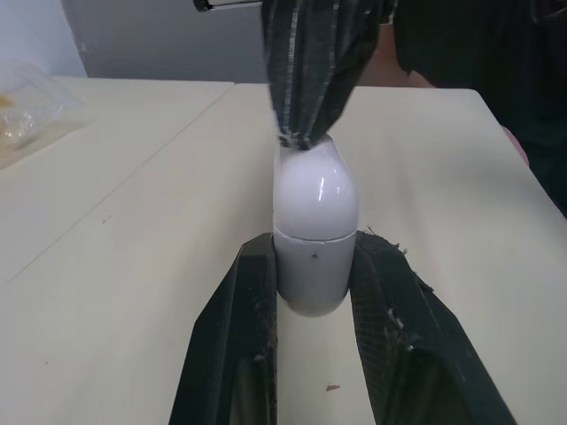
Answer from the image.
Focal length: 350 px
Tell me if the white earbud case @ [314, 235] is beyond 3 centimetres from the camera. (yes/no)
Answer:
Yes
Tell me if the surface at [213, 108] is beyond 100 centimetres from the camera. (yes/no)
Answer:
No
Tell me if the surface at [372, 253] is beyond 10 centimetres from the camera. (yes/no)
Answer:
No
